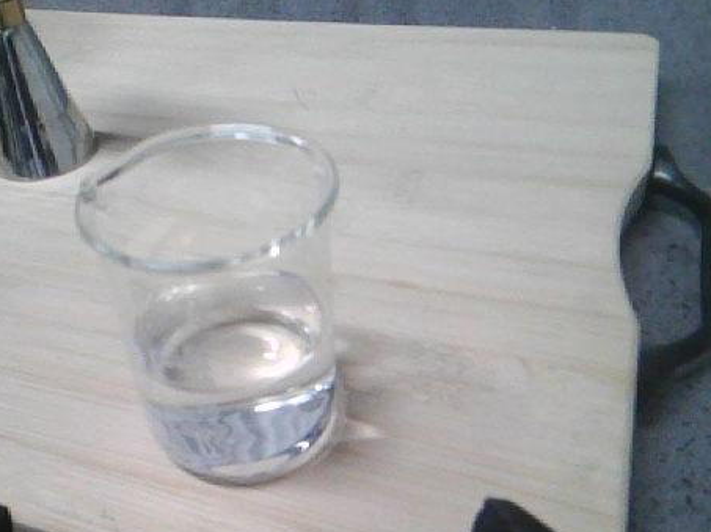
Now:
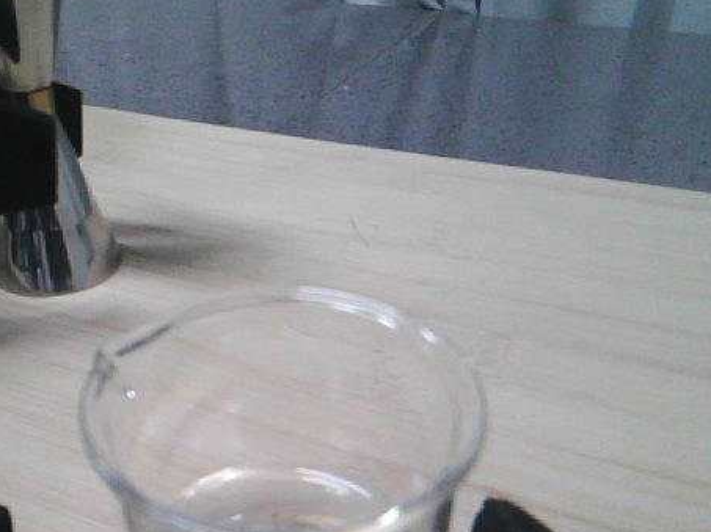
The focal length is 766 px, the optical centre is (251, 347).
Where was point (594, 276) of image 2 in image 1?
[496, 116]
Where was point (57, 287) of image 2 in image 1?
[46, 172]
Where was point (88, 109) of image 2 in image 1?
[55, 13]
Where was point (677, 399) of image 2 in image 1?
[548, 204]
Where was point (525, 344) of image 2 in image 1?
[433, 176]
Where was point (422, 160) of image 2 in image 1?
[358, 30]
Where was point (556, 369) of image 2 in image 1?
[456, 192]
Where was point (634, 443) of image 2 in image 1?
[510, 239]
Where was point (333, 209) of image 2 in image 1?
[278, 82]
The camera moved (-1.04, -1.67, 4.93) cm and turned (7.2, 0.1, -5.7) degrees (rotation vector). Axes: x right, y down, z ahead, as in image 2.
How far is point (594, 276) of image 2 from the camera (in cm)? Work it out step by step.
In image 1: (496, 116)
Lens distortion: small
With the camera's turn undone = (496, 116) rotated by (-7.2, -0.1, 5.7) degrees = (504, 242)
Shift in x = 504 − 594 = -90 px
Pixels from centre = 504 − 251 = 253 px
Depth = (focal length × move right − pixels from centre × move ahead) ÷ shift = (766 × (-1.04) − 253 × 4.93) ÷ (-90) = (-796.64 − 1247.29) ÷ (-90) = -2043.93 ÷ (-90) = 22.7 cm
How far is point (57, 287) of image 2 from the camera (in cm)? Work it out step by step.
In image 1: (46, 172)
Lens distortion: small
With the camera's turn undone = (46, 172) rotated by (-7.2, -0.1, 5.7) degrees = (62, 252)
Shift in y = 252 − 287 = -35 px
Pixels from centre = 252 − 347 = -95 px
Depth = (focal length × move down − pixels from centre × move ahead) ÷ shift = (766 × (-1.67) − (-95) × 4.93) ÷ (-35) = (-1279.22 − (-468.35)) ÷ (-35) = -810.87 ÷ (-35) = 23.2 cm
